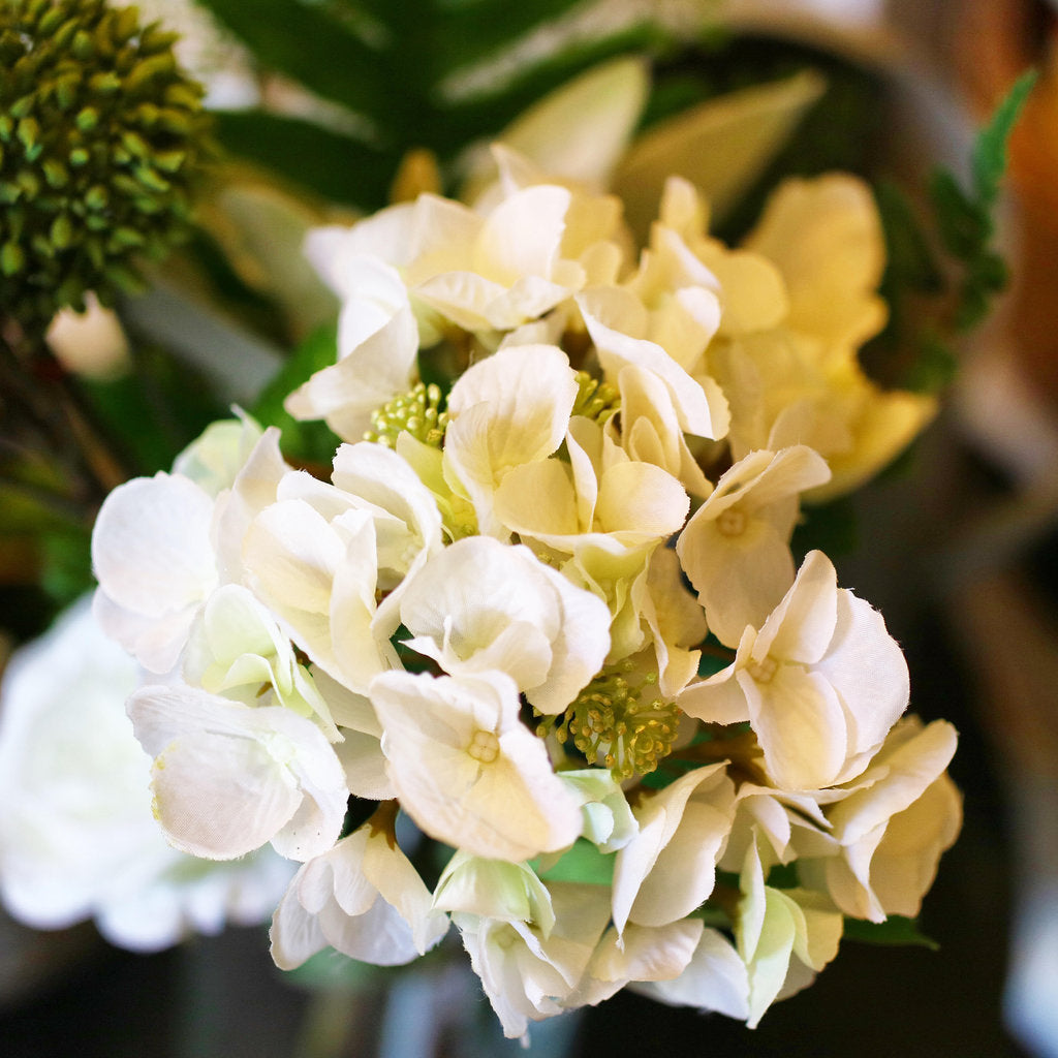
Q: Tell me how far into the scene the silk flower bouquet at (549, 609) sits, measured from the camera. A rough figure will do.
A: 26cm
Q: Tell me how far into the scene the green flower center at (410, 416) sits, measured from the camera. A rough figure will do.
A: 30cm
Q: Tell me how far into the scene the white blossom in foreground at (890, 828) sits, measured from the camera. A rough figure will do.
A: 30cm
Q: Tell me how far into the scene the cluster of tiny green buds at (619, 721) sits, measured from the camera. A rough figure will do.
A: 28cm
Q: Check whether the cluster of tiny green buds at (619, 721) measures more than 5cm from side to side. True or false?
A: false
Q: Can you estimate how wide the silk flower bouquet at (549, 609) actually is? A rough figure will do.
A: 16cm
